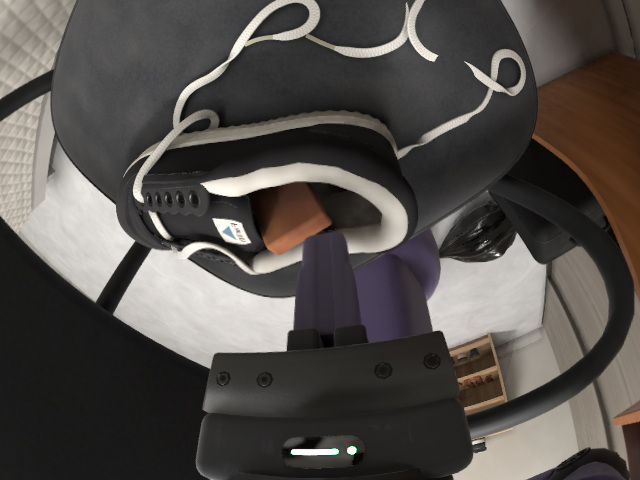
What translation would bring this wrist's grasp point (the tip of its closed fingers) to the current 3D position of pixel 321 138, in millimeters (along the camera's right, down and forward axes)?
(-2, -60, 8)

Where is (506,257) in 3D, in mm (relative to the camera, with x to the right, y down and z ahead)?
(768, 72, 877)

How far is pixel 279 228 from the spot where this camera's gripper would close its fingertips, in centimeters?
3.2

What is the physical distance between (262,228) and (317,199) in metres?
0.036

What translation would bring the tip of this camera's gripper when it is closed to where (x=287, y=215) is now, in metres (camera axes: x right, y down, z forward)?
(-0.022, -0.017, 0.017)

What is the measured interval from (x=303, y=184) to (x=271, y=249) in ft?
0.139

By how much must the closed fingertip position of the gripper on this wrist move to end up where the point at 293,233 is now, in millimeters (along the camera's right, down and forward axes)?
(-18, -7, 13)

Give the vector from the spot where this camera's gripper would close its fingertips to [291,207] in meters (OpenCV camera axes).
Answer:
(-0.019, -0.022, 0.018)

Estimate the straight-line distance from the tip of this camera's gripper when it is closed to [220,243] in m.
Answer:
0.080

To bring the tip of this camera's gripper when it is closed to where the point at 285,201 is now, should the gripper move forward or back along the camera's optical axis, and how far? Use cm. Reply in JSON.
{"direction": "forward", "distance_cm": 2.1}

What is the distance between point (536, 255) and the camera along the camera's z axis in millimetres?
439

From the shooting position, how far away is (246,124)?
0.192 meters

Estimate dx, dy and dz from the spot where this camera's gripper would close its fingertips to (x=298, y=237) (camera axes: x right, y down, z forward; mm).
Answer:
(-15, -4, 17)

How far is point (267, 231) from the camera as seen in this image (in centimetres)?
14.8

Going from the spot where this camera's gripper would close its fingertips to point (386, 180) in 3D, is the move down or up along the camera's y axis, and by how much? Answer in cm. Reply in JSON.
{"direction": "up", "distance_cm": 2.9}

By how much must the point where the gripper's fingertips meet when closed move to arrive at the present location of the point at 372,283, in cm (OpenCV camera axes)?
(11.8, 9.8, 45.7)

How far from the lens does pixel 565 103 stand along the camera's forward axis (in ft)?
1.158

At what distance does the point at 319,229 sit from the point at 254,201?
0.045 meters

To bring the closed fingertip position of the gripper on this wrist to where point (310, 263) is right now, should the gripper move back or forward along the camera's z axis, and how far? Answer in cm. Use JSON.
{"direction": "back", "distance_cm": 2.1}

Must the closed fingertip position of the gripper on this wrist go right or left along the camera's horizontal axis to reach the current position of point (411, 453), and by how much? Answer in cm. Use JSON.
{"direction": "right", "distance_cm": 1.7}
